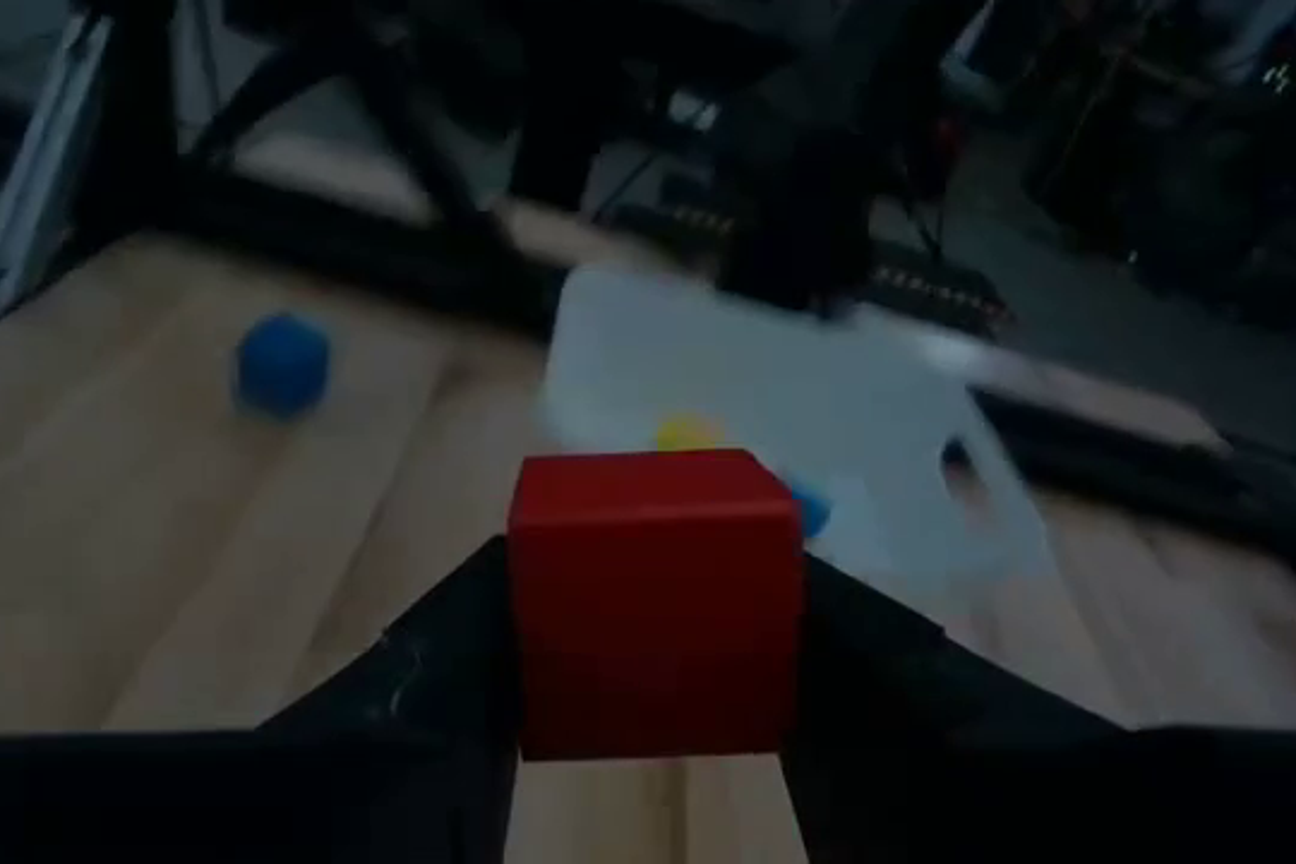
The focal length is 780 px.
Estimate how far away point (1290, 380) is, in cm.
333.8
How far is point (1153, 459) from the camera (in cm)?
50.5
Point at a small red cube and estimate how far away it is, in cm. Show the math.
Pixel: (654, 594)
Opposite edges: (511, 610), (806, 599)
Span in pixels = sqrt((806 - 511)**2 + (610 - 599)**2) = 295 px
True span ~ 3.1 cm
Depth = focal length * true span / span in pixels = 780 * 3.1 / 295 = 8.2 cm
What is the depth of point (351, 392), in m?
0.38
